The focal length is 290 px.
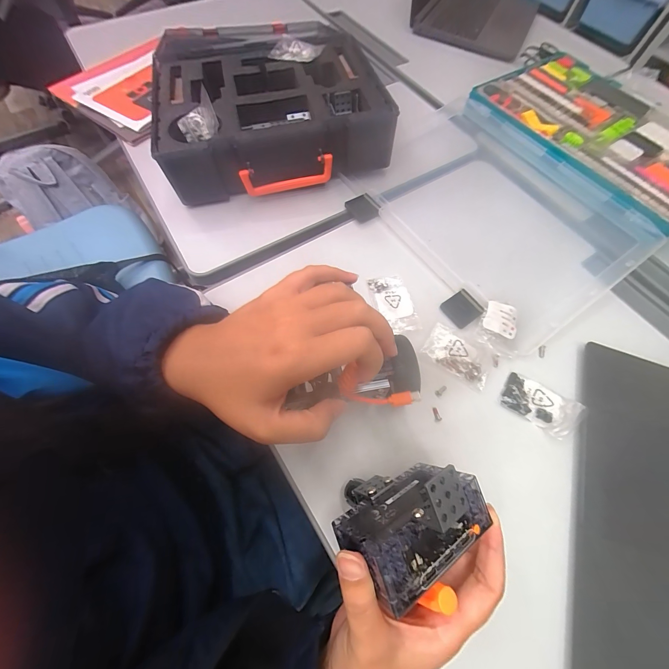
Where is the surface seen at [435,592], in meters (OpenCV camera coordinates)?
(0.058, 0.147, 0.167)

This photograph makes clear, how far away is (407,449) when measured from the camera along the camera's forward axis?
29.2 centimetres

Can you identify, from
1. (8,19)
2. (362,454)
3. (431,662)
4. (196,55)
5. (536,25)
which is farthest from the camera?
(8,19)

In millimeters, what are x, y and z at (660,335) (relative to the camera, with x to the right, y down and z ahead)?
(379, 1, 341)

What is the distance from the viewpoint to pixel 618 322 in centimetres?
34.2

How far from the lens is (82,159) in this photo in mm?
894

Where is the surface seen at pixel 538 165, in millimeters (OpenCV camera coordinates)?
(300, -248, 432)

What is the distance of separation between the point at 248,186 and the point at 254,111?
11.0 centimetres

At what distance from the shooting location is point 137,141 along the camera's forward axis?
17.73 inches

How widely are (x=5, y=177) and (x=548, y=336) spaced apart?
130.7cm

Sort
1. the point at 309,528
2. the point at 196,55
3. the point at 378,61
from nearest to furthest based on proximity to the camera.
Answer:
the point at 309,528 < the point at 196,55 < the point at 378,61

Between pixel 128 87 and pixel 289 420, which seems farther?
pixel 128 87

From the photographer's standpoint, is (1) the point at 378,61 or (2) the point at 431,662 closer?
(2) the point at 431,662

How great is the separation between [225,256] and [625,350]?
503 millimetres

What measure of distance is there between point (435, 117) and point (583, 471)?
52.6 centimetres

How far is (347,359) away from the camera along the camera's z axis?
0.564 feet

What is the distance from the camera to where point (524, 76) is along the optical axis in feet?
1.654

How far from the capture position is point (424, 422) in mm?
300

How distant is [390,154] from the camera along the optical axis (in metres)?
0.409

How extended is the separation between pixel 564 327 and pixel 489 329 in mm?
90

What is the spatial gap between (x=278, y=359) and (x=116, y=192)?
1146mm

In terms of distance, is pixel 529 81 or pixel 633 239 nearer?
pixel 633 239

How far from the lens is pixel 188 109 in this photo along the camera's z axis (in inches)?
14.95
